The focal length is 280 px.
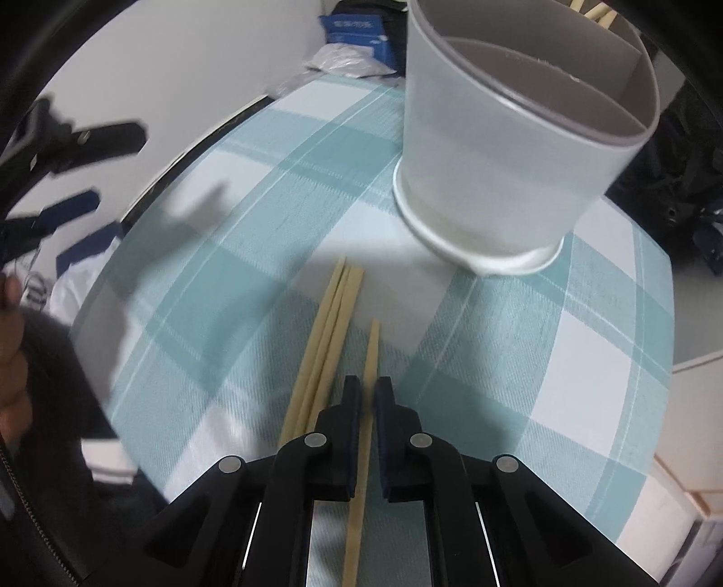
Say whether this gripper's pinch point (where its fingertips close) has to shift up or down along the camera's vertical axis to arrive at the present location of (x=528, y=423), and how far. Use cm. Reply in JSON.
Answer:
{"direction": "down", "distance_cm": 1.9}

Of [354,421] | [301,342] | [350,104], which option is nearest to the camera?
[354,421]

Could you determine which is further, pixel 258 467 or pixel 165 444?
pixel 165 444

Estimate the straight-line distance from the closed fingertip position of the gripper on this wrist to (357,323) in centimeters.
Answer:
3.2

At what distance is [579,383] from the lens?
0.121 meters

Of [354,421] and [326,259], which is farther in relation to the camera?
[326,259]

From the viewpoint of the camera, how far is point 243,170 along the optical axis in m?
0.161

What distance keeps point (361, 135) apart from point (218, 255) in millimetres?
130

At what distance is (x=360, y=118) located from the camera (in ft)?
0.600

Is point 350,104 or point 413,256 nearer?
point 413,256

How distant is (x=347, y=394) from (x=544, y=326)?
0.372 ft

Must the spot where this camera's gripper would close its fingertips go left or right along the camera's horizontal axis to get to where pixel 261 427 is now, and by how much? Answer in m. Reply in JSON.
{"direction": "left", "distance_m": 0.050}

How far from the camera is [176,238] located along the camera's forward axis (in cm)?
14.3

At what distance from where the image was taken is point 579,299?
140mm

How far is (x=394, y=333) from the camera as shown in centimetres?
13.0

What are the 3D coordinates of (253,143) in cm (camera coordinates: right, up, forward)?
(-8.7, 12.8, 17.0)

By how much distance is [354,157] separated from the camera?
0.544ft

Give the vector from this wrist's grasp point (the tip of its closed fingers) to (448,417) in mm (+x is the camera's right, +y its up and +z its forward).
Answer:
(35, -11, -13)

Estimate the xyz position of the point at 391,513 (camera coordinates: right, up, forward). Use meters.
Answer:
(0.010, -0.090, 0.101)

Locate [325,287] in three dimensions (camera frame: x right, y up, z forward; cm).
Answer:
(-2.2, 1.2, 13.6)

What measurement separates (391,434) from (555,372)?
10.5 centimetres

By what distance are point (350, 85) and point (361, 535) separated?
342 millimetres

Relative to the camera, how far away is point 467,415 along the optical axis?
0.383ft

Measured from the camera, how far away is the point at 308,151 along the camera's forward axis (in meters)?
0.167

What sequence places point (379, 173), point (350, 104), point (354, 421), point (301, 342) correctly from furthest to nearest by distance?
point (350, 104), point (379, 173), point (301, 342), point (354, 421)

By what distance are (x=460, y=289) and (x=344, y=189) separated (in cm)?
9.0

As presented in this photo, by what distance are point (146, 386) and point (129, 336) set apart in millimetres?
35
